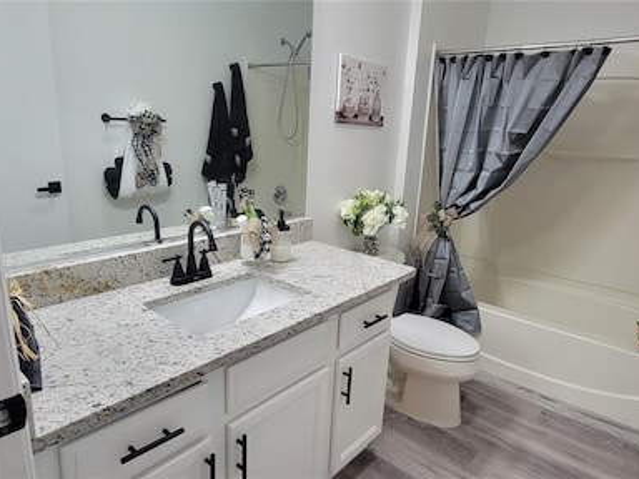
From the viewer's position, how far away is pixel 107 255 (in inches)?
52.5

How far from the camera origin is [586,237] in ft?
9.05

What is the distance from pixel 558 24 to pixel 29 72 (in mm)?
2785

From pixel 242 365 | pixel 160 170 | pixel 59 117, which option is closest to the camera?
pixel 242 365

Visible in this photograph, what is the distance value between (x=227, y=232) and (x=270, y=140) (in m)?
0.45

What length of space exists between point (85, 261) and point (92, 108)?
0.51 metres

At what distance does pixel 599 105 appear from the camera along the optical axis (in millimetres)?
2607

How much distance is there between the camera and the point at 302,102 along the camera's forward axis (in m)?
1.86

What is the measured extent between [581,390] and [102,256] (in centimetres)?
226

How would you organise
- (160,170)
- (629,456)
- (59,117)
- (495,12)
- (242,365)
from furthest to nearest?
1. (495,12)
2. (629,456)
3. (160,170)
4. (59,117)
5. (242,365)

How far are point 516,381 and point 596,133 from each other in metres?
1.56

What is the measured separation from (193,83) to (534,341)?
6.79ft

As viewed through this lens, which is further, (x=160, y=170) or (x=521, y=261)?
(x=521, y=261)

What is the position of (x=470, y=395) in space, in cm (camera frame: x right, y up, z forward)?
(79, -82, 228)

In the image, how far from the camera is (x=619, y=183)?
8.52 feet

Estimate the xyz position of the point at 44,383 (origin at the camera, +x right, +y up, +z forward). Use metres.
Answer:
(-0.54, -0.28, 0.84)

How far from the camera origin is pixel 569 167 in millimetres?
2752

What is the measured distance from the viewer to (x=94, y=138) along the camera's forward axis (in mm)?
1407

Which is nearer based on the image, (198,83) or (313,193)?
(198,83)

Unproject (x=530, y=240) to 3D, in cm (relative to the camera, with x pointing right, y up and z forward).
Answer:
(144, -1, 299)

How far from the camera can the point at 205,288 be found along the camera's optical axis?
1413 millimetres

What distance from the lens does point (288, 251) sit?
5.48ft

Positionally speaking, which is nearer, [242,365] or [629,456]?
[242,365]
